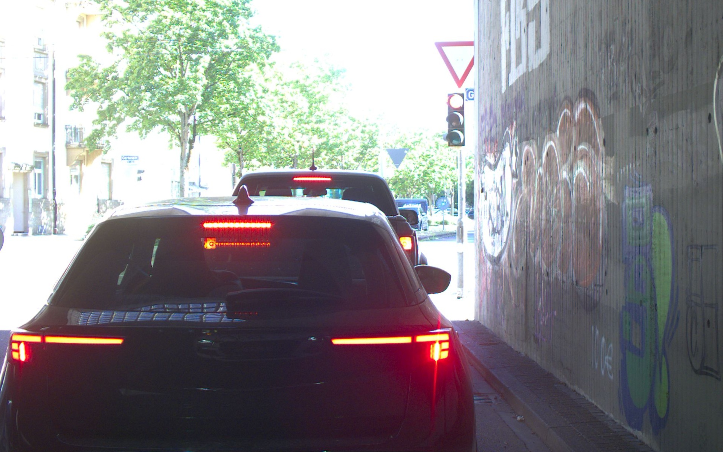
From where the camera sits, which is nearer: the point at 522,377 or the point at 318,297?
the point at 318,297

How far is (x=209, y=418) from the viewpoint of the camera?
4262 millimetres

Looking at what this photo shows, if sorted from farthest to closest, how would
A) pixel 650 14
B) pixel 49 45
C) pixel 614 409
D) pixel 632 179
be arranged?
pixel 49 45
pixel 614 409
pixel 632 179
pixel 650 14

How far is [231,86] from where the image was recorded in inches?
2371

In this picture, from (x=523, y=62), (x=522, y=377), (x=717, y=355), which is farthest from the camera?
(x=523, y=62)

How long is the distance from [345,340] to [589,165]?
550 centimetres

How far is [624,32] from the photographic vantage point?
8.29m

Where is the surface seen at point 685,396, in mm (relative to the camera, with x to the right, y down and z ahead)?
(1740, 929, 6887)

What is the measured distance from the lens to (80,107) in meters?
55.2

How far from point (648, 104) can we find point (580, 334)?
8.70 feet

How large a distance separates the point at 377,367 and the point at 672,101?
3468 millimetres

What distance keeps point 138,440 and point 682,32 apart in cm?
400

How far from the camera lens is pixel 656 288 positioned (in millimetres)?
7411

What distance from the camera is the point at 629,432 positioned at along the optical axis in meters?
8.06

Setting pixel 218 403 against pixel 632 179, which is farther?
pixel 632 179

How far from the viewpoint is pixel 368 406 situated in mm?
4305

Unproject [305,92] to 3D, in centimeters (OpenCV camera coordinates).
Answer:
(-275, -666, 6688)

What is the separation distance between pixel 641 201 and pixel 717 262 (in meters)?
1.61

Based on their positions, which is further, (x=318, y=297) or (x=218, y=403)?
(x=318, y=297)

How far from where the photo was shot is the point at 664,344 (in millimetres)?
7250

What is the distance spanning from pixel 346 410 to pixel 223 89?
53151mm

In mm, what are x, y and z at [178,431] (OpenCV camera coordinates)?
(-600, 696, 4296)

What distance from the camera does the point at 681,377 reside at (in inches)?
275
